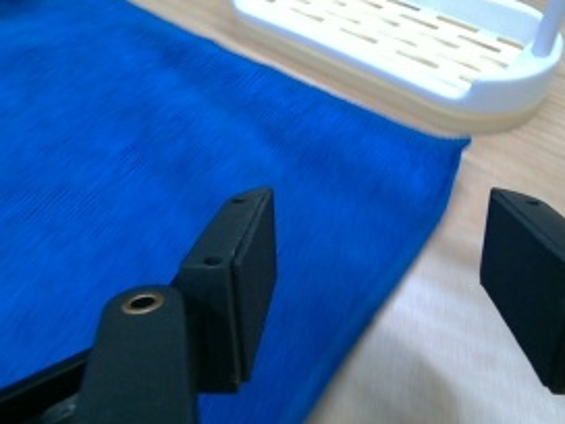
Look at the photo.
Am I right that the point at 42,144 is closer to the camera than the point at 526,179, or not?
no
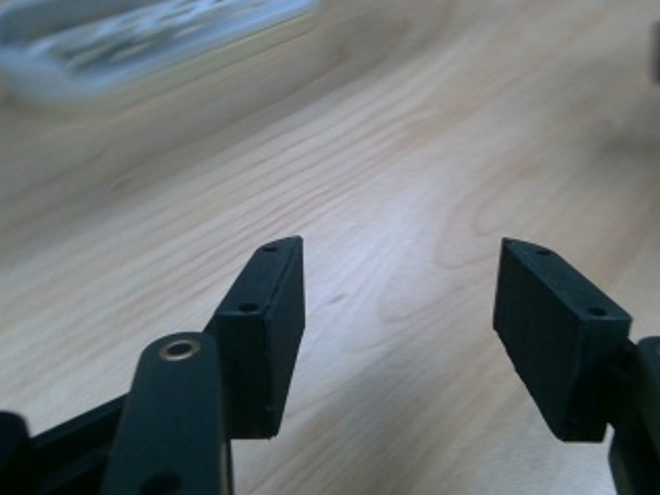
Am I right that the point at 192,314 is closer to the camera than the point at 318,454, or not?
no
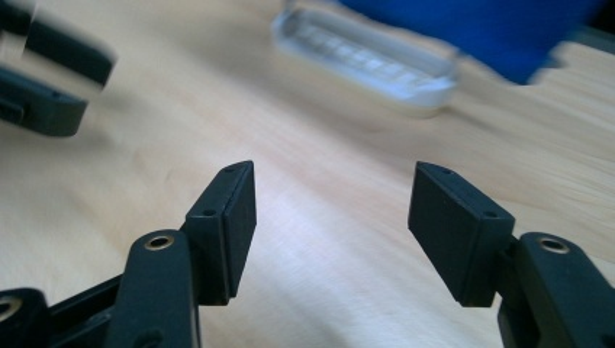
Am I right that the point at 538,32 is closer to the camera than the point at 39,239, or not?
no
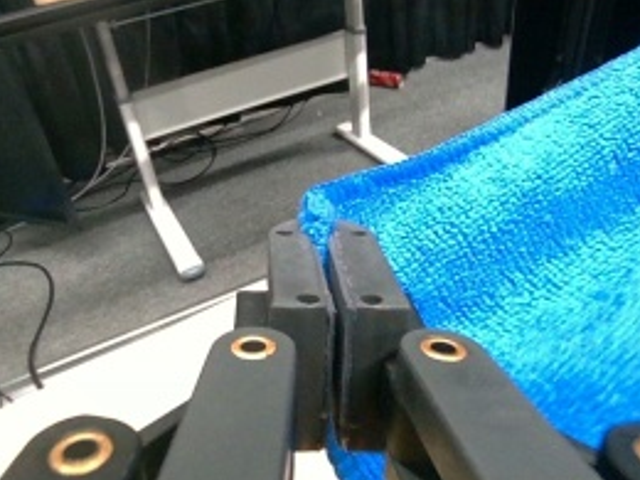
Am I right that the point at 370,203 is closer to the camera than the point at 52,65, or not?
yes
